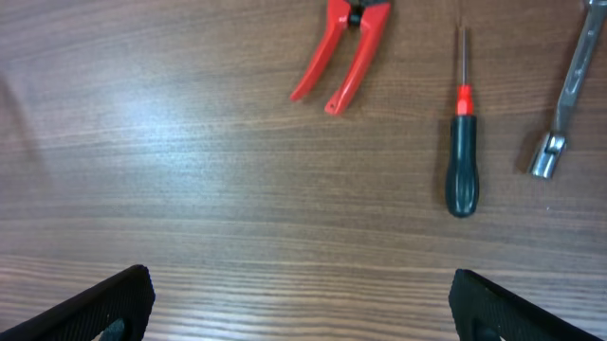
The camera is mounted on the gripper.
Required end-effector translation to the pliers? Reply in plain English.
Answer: It's 0.05 meters right, 0.08 meters up and 0.21 meters forward.
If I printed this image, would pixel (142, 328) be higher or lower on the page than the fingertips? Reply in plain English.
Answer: Pixel (142, 328) is lower in the image.
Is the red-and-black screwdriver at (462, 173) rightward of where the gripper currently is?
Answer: Yes
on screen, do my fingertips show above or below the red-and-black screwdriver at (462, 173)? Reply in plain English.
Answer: In the photo, the fingertips are below the red-and-black screwdriver at (462, 173).
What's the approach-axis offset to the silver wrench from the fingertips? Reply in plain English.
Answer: Something like 0.13 meters.
